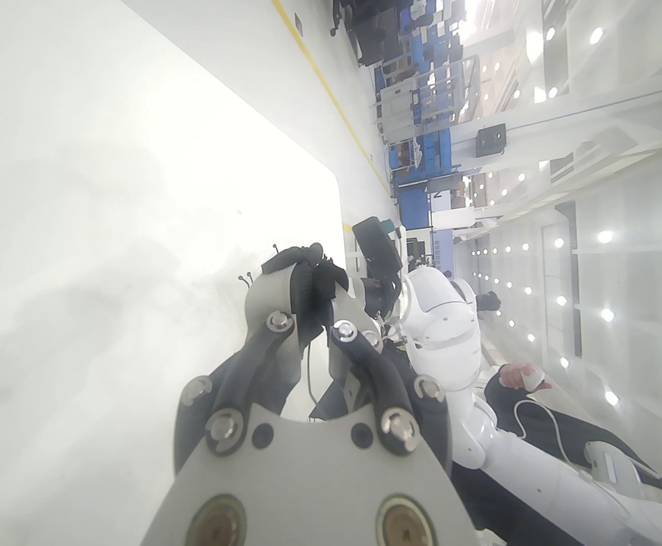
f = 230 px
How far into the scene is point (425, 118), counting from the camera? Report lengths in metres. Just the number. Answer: 4.47
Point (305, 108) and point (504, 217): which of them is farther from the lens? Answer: point (504, 217)
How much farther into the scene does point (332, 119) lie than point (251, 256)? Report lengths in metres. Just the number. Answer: 2.37
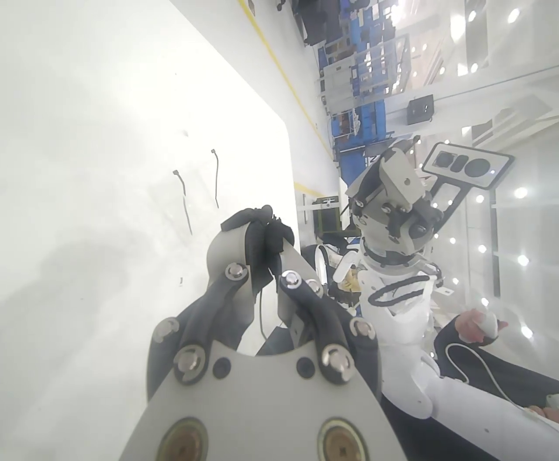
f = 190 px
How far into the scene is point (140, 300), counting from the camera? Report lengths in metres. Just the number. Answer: 0.21
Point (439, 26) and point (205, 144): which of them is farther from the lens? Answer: point (439, 26)
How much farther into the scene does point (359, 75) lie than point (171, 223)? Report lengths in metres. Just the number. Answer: 4.01
